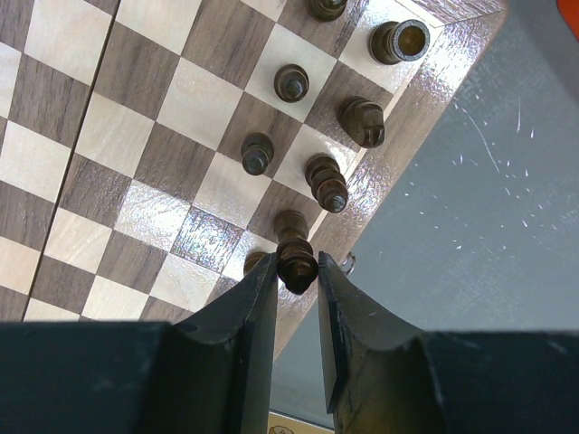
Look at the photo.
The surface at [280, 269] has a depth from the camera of 0.14 meters.
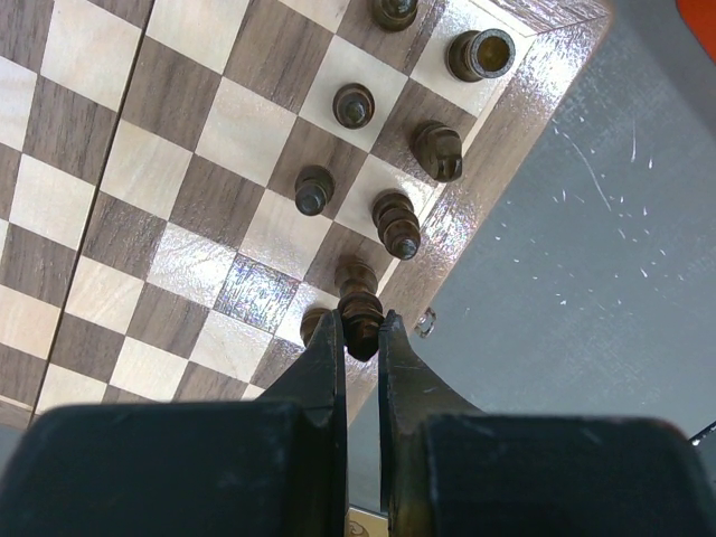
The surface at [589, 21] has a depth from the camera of 0.15 meters.
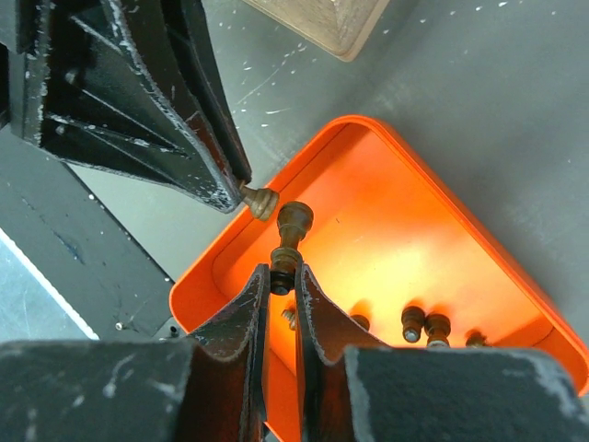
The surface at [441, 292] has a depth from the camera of 0.24 meters.
